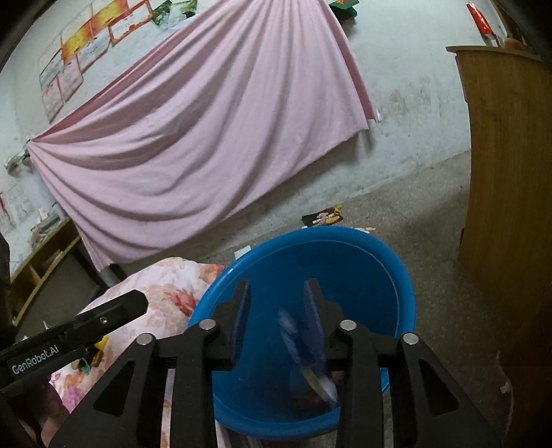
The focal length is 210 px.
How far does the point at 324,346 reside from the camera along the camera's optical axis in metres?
0.069

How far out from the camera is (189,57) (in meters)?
0.648

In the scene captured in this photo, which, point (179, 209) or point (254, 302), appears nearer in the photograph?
point (254, 302)

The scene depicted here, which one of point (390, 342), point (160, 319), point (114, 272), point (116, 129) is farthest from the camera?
point (114, 272)

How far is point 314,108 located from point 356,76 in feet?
0.897

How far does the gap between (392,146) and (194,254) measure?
1328mm

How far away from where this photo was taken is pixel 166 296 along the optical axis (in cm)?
25.9

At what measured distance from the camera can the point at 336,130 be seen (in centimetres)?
88.2

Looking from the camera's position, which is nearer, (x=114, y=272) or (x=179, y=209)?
(x=179, y=209)

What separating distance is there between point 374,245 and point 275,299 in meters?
0.182

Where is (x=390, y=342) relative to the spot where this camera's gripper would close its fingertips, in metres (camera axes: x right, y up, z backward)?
(0.047, -0.010, 0.060)

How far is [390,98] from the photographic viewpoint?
0.873 meters

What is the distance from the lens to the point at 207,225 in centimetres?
100.9

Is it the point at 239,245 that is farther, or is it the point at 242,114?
the point at 239,245

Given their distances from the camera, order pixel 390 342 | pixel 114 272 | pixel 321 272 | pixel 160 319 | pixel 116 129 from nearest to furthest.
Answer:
pixel 390 342, pixel 160 319, pixel 321 272, pixel 116 129, pixel 114 272

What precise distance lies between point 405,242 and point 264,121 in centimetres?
78.8

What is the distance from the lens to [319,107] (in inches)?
32.47

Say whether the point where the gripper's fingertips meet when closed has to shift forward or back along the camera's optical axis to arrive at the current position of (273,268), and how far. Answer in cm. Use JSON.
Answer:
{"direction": "forward", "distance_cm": 18.9}

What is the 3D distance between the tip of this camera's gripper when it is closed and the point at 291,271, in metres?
0.195

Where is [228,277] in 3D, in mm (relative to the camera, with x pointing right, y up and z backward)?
(-67, -70, -302)

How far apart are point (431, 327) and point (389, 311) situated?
50.8cm

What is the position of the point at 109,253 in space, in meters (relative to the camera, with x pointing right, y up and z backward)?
(-0.991, -0.144, -0.989)

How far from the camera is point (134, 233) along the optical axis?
3.115ft

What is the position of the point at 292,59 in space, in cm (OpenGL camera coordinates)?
(7.9, 74.9, -70.5)

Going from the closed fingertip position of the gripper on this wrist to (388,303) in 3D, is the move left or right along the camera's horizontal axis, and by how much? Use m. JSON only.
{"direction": "right", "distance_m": 0.108}

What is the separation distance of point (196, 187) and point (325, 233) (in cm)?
81.3

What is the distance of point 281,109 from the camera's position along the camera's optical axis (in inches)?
32.31
